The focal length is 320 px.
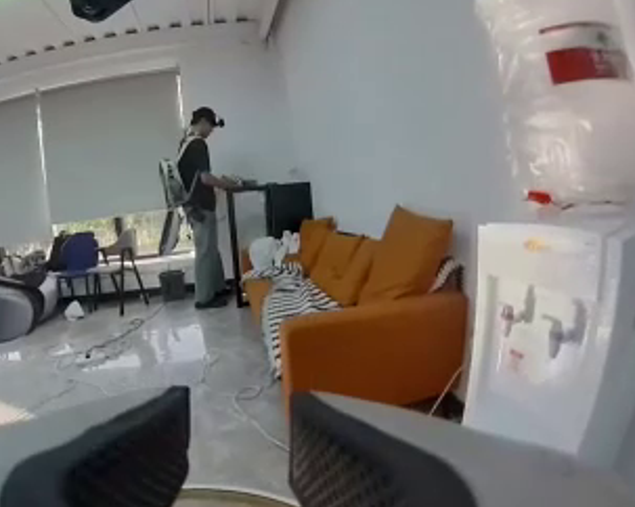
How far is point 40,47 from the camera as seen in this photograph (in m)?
2.184

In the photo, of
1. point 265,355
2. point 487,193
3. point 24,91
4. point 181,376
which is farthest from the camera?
point 24,91

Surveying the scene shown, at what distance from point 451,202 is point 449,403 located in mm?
830

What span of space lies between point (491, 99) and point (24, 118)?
4.574m

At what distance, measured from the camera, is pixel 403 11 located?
1.190 metres

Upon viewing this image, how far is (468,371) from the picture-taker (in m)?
1.222

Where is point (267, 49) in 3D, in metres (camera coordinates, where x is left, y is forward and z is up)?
(0.482, 3.216, 2.373)

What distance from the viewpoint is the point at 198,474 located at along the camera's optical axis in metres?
0.980

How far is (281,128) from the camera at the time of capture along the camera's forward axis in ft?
11.023

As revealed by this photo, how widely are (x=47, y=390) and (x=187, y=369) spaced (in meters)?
0.897

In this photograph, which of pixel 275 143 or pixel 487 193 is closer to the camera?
pixel 487 193

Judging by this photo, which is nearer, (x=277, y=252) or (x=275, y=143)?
(x=277, y=252)

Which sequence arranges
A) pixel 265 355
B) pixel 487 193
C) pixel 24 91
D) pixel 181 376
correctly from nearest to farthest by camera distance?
1. pixel 487 193
2. pixel 181 376
3. pixel 265 355
4. pixel 24 91

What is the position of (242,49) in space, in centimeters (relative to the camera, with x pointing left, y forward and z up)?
(76.6, 313.7, 236.4)

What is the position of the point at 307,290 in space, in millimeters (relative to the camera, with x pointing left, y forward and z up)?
(56, 1828, -211)

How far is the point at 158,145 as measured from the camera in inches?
125.75

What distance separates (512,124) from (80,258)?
12.323 ft

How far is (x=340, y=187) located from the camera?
223.7 centimetres

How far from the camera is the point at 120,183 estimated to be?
3.122 m

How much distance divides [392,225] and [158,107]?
10.314 ft

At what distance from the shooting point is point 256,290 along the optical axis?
7.014ft

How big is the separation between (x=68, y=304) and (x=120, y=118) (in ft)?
7.578

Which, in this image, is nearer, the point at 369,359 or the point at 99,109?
the point at 369,359
